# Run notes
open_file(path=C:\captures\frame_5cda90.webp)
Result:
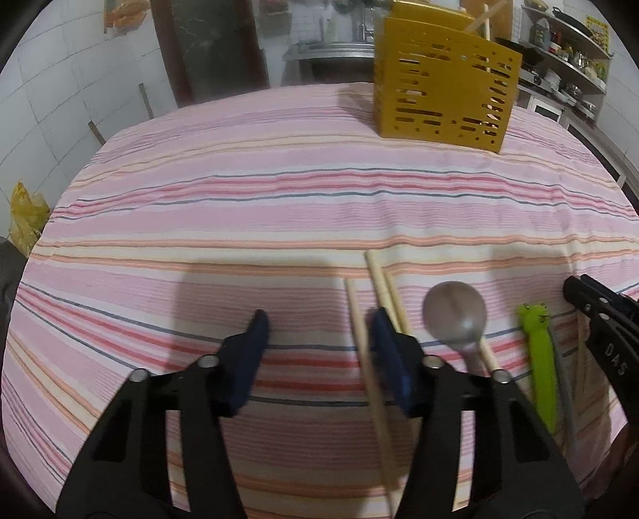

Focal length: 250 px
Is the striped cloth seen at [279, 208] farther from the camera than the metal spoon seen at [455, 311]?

yes

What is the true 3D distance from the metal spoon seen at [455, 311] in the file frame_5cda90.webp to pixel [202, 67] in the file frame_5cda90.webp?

1.746 metres

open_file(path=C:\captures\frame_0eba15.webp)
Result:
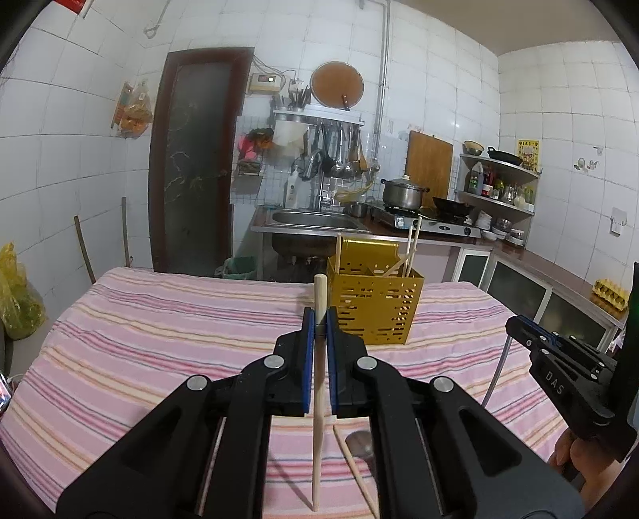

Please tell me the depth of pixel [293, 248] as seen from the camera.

1.220 metres

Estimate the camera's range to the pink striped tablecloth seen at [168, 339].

0.322 metres

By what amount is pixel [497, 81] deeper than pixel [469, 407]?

1.483 metres

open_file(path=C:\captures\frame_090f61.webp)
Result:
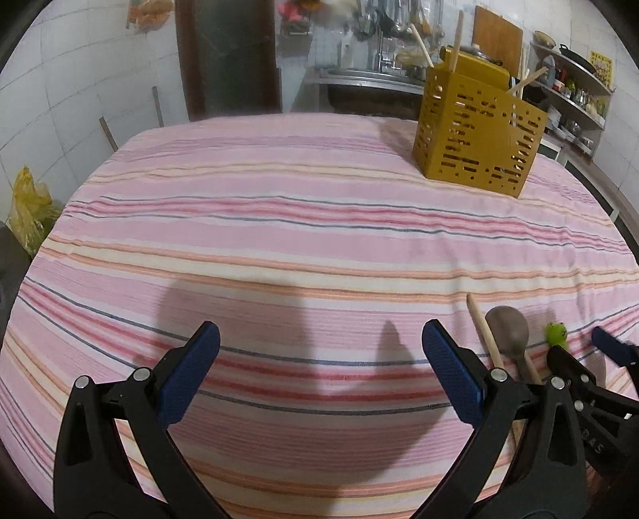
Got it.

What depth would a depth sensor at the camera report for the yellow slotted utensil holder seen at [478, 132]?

0.205 metres

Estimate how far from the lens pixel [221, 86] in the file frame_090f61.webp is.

1.224 metres

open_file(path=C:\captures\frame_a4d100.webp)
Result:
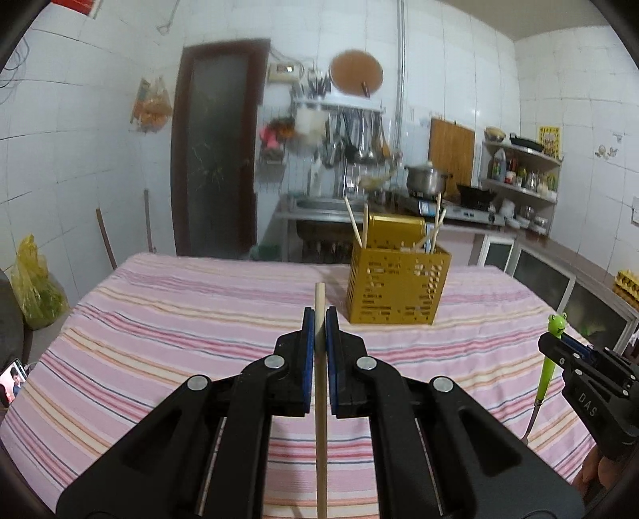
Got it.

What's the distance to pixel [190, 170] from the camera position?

1.498 metres

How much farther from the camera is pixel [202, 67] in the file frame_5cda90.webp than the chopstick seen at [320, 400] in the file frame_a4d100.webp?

0.982 metres

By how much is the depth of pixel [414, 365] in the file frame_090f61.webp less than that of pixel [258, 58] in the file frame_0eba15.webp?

1.109 metres

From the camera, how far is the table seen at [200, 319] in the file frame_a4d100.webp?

0.348 metres

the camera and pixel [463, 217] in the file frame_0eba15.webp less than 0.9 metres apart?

no

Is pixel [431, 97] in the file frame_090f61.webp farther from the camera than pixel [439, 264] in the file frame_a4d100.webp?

no

